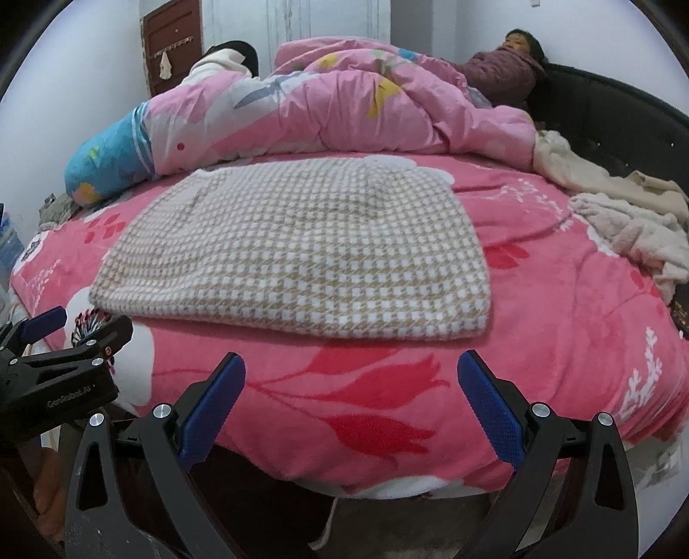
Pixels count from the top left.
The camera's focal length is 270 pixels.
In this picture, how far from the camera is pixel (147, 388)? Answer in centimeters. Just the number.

19.5

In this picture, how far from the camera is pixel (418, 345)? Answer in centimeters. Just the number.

20.9

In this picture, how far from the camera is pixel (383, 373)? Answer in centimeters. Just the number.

19.7

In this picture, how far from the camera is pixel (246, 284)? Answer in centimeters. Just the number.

21.8

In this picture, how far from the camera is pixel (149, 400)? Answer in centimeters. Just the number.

19.5

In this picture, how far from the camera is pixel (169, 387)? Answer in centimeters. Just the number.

19.3

